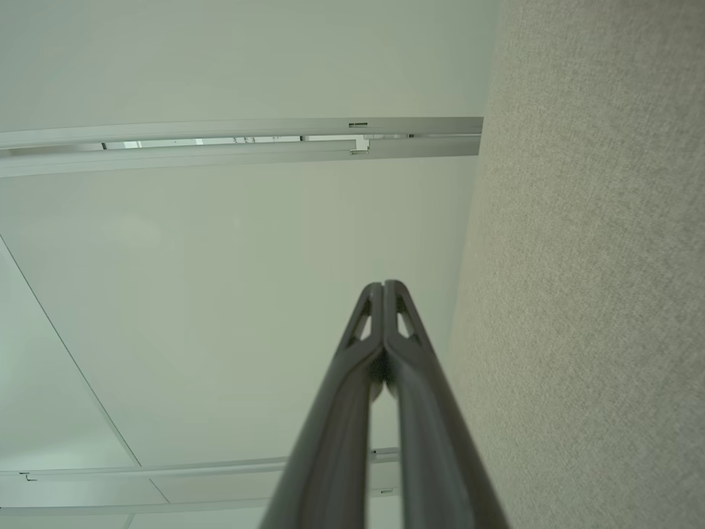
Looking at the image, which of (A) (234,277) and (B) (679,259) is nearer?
(B) (679,259)

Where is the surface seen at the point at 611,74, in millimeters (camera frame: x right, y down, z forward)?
(127, -94, 167)

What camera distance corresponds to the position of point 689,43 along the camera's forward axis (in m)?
0.124

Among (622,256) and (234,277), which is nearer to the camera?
(622,256)

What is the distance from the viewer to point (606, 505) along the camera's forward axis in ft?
0.586

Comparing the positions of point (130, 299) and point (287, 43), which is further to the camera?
point (130, 299)

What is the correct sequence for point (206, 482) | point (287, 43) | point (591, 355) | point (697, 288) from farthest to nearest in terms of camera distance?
point (206, 482) > point (287, 43) > point (591, 355) > point (697, 288)

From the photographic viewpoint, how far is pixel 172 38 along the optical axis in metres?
0.552

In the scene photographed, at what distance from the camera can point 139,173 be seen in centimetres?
65.2

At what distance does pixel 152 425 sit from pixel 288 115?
2.816 ft

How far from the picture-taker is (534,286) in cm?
24.5

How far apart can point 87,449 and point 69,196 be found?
29.07 inches

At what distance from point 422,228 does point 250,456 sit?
82.2cm

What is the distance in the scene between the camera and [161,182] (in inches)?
26.01

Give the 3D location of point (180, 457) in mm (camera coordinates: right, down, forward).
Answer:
(-481, 540, 1024)

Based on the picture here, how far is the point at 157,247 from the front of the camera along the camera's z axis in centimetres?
72.1

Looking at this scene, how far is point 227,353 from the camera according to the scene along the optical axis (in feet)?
2.808

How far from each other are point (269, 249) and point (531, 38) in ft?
1.915

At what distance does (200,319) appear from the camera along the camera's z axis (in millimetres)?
806

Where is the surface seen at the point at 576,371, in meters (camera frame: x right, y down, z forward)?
(0.129, 0.061, 0.200)

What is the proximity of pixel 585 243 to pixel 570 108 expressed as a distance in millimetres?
81

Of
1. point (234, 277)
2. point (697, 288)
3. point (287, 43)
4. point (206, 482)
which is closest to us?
point (697, 288)

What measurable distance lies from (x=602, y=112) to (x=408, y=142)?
0.491 meters
